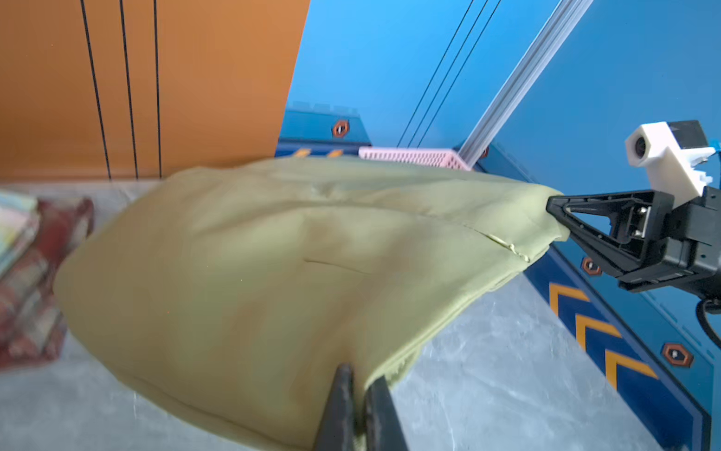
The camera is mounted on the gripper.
Which has more distance from the camera: the spot at pixel (664, 421) or the spot at pixel (222, 39)?

spot at pixel (664, 421)

From the camera's point of view, is the spot at pixel (451, 450) or the spot at pixel (643, 232) farther away?

spot at pixel (451, 450)

Seen from the camera, which is farther off, the spot at pixel (18, 100) or the spot at pixel (394, 80)?

spot at pixel (394, 80)

Estimate the camera's range to the spot at pixel (151, 58). Use mm. Just the number.

423

Checking: how far is the spot at pixel (394, 80) from the spot at pixel (664, 421), in mm? Just the number.

820

